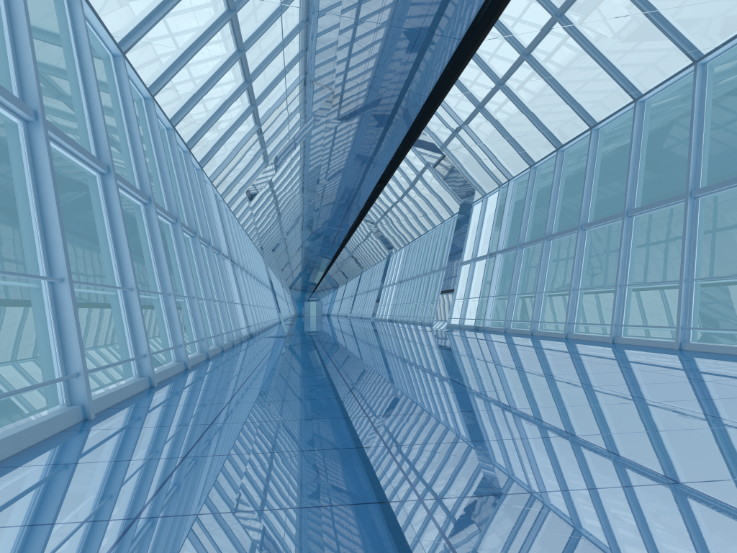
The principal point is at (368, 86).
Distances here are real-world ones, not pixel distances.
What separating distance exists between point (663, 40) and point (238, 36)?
236 inches

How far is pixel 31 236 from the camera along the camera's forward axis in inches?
993

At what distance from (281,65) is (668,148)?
35748 mm

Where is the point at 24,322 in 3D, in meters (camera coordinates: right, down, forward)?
(-13.11, 8.99, 23.24)

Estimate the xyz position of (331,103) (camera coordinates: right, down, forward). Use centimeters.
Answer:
(-60, 27, 990)

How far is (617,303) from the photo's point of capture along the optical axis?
1083 cm

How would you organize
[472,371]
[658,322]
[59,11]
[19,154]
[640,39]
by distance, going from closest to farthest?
[472,371]
[640,39]
[19,154]
[658,322]
[59,11]

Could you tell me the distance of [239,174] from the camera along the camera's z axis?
16.8 meters

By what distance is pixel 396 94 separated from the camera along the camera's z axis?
9052mm

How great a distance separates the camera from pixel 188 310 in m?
32.7

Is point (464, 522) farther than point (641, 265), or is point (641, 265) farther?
point (641, 265)

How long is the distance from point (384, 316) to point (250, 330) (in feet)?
61.7

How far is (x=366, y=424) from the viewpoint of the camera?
3741 mm

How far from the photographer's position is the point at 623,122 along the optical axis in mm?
39172

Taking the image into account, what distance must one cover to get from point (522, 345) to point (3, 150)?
27818 millimetres

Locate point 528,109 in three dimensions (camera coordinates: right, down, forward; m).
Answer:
(2.85, 0.40, 10.86)

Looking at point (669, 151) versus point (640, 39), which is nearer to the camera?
point (640, 39)

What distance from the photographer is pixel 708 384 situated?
5.06 meters

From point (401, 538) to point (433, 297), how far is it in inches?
1813

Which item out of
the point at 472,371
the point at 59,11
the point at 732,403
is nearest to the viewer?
the point at 732,403

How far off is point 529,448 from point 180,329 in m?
6.26

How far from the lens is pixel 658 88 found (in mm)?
11557

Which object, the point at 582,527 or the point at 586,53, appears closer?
the point at 582,527
